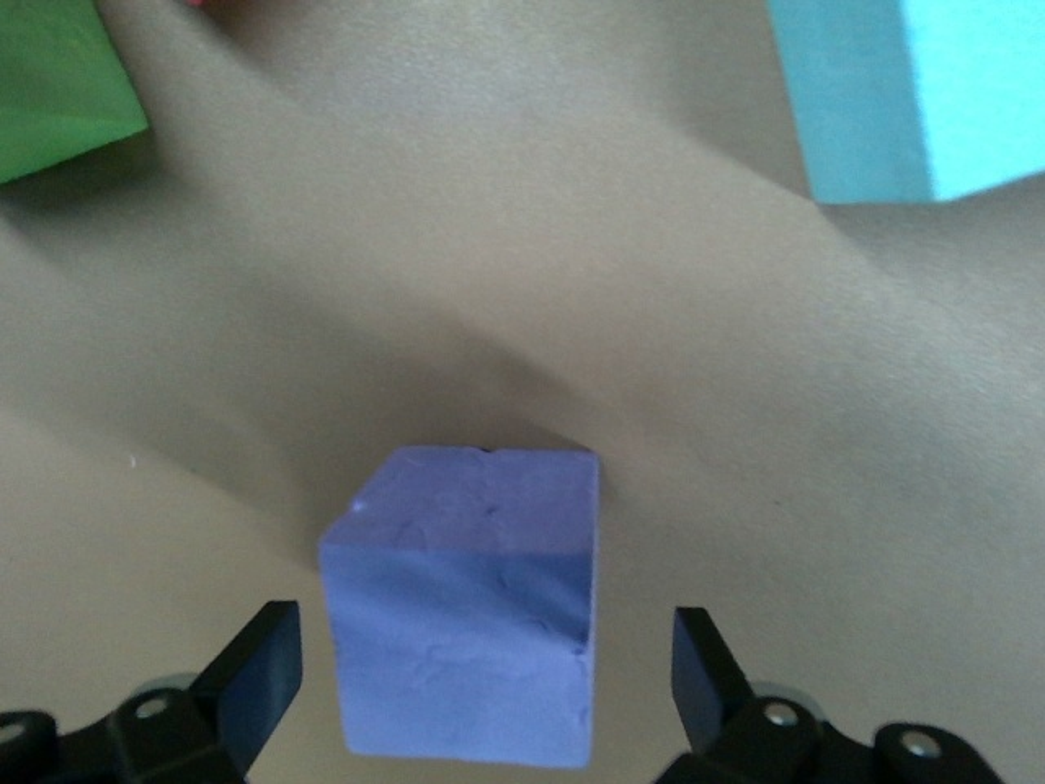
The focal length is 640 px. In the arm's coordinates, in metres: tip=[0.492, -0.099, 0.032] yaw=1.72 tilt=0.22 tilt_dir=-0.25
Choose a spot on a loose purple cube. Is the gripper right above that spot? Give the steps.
Loose purple cube: at (466, 631)
Where the gripper would land: (487, 638)
Error right in the picture ≈ -0.002 m
Error up in the picture ≈ 0.016 m
Picture right, in the arm's axes = (cos(yaw), sin(yaw)) = (cos(1.72), sin(1.72)) = (-0.149, 0.989)
Picture up, in the arm's axes = (-sin(yaw), cos(yaw)) = (-0.989, -0.149)
Move = error right · picture right + error up · picture up = -0.002 · (-0.149, 0.989) + 0.016 · (-0.989, -0.149) = (-0.016, -0.004) m
New position = tip + move = (0.492, -0.099) + (-0.016, -0.004) = (0.476, -0.103) m
Length of the move = √((-0.016)² + (-0.004)²) = 0.016 m
Lined up (within 0.02 m)? 0.016 < 0.02, so yes
